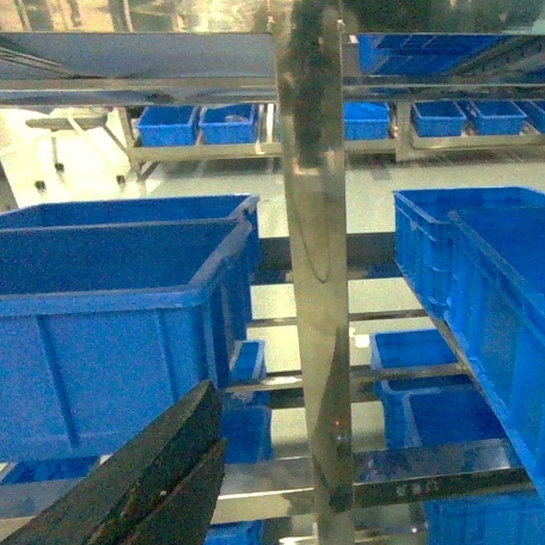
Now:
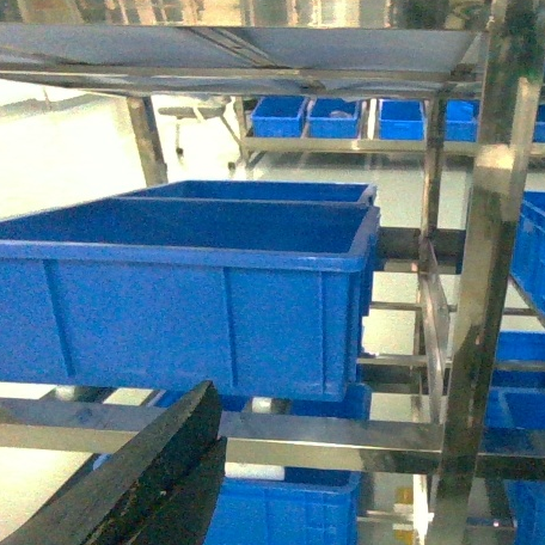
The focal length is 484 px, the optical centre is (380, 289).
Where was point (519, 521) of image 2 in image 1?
[429, 527]
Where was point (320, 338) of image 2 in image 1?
[168, 381]
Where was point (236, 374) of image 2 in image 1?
[74, 431]
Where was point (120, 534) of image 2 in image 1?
on the gripper
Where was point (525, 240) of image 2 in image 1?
[411, 241]
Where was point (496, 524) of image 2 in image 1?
[414, 529]
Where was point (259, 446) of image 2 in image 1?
hidden
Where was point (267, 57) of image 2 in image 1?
[63, 67]
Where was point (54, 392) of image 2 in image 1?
out of view
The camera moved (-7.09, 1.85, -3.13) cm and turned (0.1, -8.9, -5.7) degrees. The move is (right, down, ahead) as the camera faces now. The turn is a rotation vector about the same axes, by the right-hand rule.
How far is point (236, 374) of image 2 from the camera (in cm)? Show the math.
In image 1: (74, 431)
Lens distortion: small
Without the rotation = (74, 431) rotated by (-0.1, 8.9, 5.7) degrees = (159, 395)
Parallax in x = 159 − 236 = -77 px
Pixels from centre = 159 − 380 = -221 px
Depth = (focal length × move right − pixels from centre × move ahead) / parallax = (484 × (-7.09) − (-221) × (-3.13)) / (-77) = (-3431.56 − 691.73) / (-77) = -4123.29 / (-77) = 53.5 cm
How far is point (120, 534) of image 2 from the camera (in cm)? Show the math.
In image 1: it moves with the camera, so can't triangulate
Estimated depth ≈ 7.1 cm
